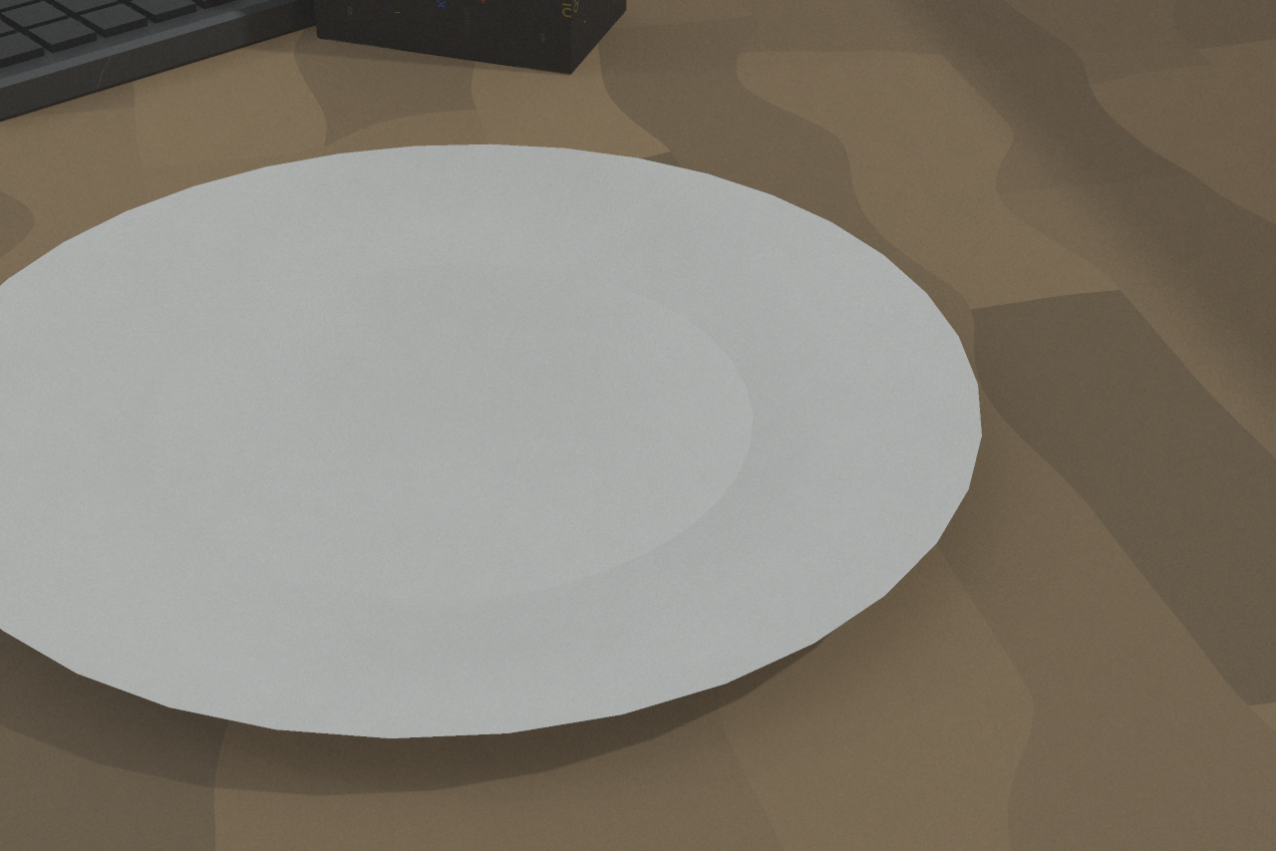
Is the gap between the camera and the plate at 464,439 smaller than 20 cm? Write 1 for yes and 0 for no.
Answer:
0
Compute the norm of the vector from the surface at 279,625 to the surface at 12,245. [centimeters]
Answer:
20.8 cm.
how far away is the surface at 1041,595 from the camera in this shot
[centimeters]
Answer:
44.1 cm.
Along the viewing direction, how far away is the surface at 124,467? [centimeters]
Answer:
46.8 cm.
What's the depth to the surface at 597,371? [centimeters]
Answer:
50.8 cm.
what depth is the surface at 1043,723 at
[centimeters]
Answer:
40.6 cm.
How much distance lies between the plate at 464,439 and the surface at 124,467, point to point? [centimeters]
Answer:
8.0 cm.
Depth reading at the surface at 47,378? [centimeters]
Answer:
49.0 cm.
